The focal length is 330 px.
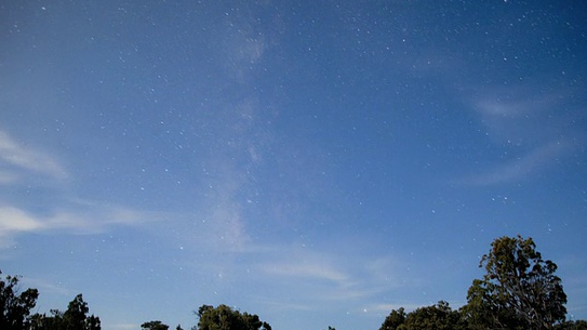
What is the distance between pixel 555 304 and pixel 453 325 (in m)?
20.7

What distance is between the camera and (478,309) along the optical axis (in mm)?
34598

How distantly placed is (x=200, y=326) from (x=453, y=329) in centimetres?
3906

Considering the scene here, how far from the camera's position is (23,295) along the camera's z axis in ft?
162

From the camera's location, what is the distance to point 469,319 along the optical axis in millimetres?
37438

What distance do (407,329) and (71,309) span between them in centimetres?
6277

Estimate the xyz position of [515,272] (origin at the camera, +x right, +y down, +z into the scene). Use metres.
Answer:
(21.26, 10.15, 32.26)

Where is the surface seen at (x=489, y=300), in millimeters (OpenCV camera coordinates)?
(19736, 13511, 33954)

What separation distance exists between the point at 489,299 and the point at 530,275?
4.66 meters

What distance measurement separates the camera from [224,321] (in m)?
54.2

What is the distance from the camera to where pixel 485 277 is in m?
34.0

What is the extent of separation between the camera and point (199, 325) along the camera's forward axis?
55877mm

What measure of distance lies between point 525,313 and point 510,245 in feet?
20.0

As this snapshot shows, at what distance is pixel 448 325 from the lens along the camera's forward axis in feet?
157

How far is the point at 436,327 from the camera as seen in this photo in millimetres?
47827

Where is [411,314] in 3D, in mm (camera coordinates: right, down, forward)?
(19039, 23940, 54337)

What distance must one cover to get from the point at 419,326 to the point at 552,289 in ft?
72.8

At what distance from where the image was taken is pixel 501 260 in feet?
108
